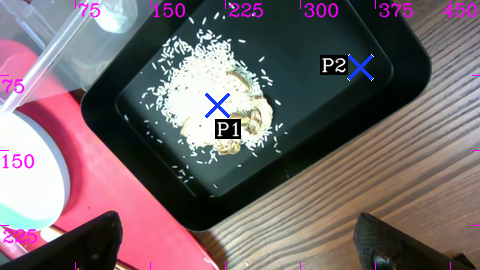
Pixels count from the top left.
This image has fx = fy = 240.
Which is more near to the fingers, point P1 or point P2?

point P1

